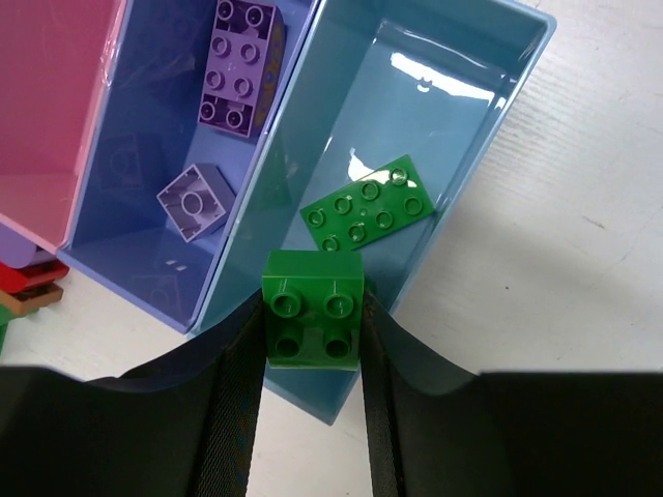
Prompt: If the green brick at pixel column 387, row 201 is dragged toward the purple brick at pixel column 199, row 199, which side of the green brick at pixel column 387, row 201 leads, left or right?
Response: left

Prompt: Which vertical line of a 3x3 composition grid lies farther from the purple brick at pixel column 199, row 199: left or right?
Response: right

